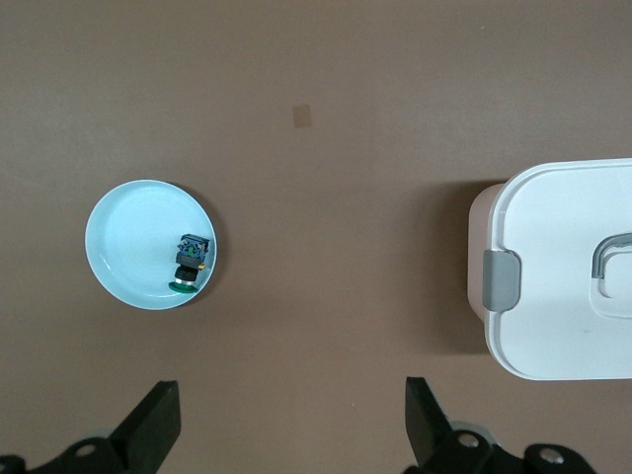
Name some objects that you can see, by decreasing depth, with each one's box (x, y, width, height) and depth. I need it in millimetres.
1. light blue plate: [85, 180, 131, 130], 551 mm
2. small toy figure: [169, 234, 40, 59], 523 mm
3. white plastic storage box: [468, 159, 164, 221], 393 mm

